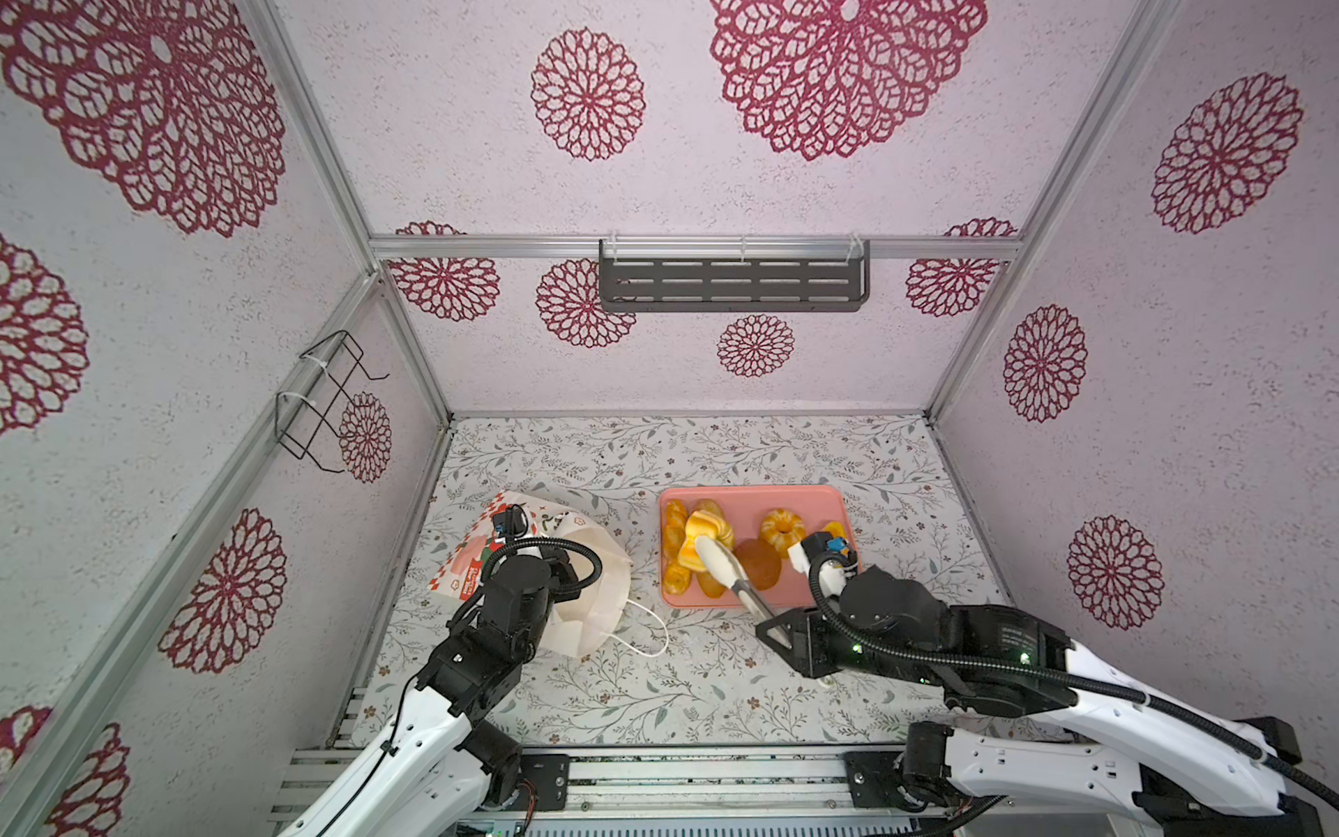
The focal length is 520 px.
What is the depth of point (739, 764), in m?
0.787
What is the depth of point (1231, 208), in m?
0.623
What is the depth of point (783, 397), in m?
1.267
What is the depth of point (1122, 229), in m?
0.774
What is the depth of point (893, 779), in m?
0.757
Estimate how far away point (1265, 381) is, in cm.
59.1
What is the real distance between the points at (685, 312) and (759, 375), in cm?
24.1
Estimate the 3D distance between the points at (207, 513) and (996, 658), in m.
0.839
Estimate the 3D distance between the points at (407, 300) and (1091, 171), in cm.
122.6
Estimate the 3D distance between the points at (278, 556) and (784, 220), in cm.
98.0
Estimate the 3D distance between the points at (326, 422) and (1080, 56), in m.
1.236
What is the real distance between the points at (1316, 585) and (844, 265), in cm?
73.9
